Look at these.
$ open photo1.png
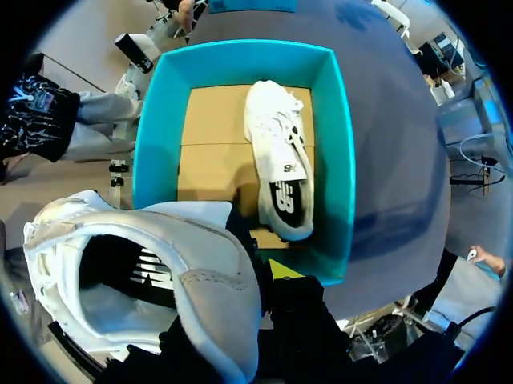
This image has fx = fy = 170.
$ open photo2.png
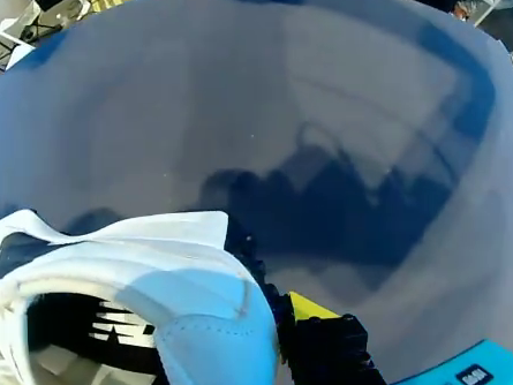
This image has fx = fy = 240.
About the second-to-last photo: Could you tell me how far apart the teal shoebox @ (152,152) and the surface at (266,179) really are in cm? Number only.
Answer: 18.4
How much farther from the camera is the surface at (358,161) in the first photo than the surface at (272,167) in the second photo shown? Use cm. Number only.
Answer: 7.0
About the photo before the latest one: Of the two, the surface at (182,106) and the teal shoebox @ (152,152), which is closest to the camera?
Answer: teal shoebox @ (152,152)
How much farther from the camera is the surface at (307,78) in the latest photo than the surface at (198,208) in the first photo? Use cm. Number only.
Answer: 15.0
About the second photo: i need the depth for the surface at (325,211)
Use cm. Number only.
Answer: 25.3
